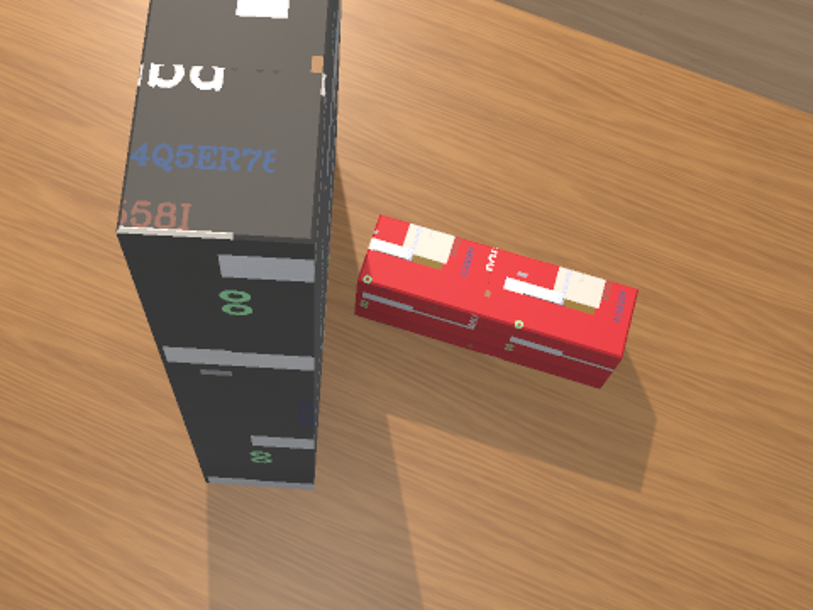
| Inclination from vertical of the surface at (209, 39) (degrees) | 90 |
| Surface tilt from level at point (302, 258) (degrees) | 90 |
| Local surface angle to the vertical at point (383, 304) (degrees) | 0 |
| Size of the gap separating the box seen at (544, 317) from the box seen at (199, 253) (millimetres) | 11 |
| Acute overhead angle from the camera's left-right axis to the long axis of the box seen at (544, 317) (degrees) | 16 |
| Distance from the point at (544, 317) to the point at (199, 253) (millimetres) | 206 |
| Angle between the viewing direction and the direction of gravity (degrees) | 23 |
